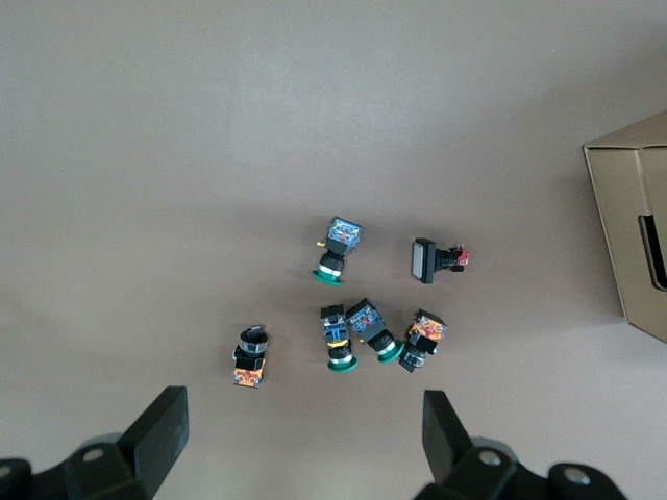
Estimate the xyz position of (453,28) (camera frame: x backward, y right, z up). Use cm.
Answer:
(-44.4, 13.1, 24.8)

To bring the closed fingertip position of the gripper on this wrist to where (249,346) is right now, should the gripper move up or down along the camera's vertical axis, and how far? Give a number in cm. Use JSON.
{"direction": "down", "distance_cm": 5.6}

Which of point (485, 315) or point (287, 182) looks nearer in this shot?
point (287, 182)

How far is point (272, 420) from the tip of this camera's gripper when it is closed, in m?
0.431

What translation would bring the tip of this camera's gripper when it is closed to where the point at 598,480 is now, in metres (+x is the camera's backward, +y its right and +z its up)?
(0.070, 0.073, 0.006)

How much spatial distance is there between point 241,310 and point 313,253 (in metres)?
0.119

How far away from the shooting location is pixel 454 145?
1.552 ft

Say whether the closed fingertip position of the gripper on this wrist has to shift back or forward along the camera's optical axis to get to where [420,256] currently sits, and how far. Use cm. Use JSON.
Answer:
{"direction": "forward", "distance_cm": 31.7}

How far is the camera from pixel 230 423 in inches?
21.70

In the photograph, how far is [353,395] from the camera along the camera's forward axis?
545 mm

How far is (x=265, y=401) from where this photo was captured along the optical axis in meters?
0.545

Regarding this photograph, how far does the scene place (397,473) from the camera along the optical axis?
1.884 feet

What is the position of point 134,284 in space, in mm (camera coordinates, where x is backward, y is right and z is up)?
(-504, -252, -42)

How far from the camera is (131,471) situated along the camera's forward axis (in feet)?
0.362

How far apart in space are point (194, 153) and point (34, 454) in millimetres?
477

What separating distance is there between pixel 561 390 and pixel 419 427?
7.93 inches

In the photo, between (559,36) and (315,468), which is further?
(315,468)

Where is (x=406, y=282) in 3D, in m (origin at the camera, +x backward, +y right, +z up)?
(-0.510, 0.089, -0.039)

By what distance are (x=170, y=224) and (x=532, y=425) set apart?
556 mm

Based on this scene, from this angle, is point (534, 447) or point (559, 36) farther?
point (534, 447)

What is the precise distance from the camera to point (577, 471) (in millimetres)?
96

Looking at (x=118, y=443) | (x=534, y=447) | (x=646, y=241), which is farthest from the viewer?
(x=534, y=447)

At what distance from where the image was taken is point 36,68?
1.457 ft

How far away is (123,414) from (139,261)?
8.61 inches

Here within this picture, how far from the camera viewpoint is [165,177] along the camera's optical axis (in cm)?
47.4

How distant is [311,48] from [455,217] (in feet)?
0.845

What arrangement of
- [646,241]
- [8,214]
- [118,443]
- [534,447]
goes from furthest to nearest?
[534,447] → [8,214] → [646,241] → [118,443]
